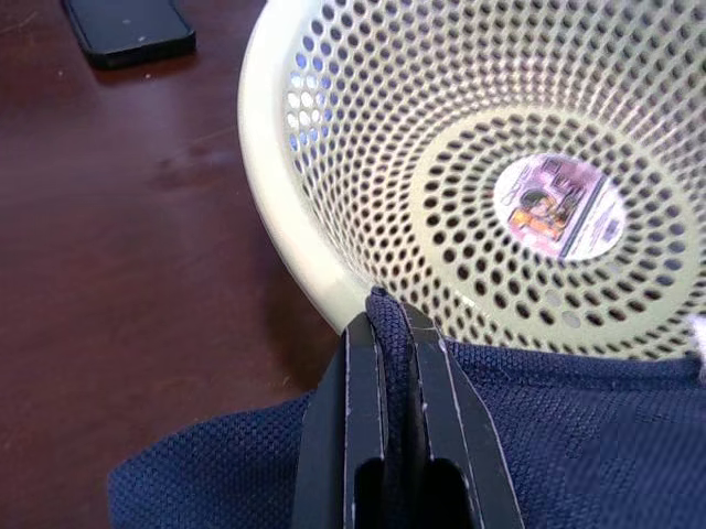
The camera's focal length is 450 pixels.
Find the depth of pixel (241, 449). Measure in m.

Maybe 0.093 m.

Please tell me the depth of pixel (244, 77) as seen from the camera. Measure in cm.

Somewhere near 15.7 cm.

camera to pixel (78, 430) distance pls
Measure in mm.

Looks like 173 mm.

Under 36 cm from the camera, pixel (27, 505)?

yes

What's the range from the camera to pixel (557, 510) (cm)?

It's 8.8 cm away.

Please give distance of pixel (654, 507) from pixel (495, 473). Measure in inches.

Best guess: 2.2 in.

